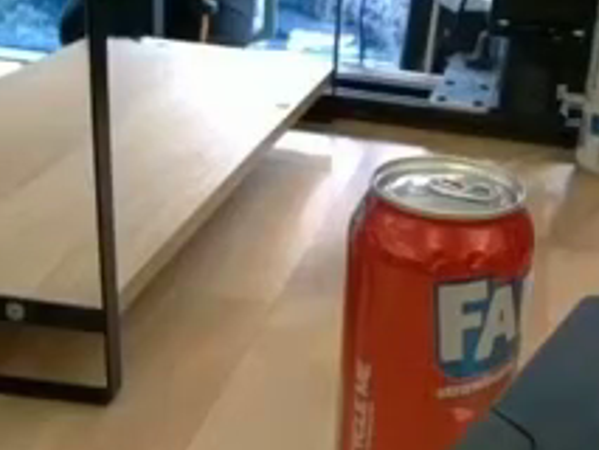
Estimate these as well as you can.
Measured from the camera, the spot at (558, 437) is sixty-seven millimetres away.
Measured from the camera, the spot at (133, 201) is four hundred eighty-five millimetres away.
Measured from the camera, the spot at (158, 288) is four hundred ninety-seven millimetres away.
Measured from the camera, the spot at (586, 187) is six hundred forty-four millimetres away.
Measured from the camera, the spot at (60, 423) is three hundred ninety-five millimetres away.
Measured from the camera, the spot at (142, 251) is four hundred thirty-three millimetres away.
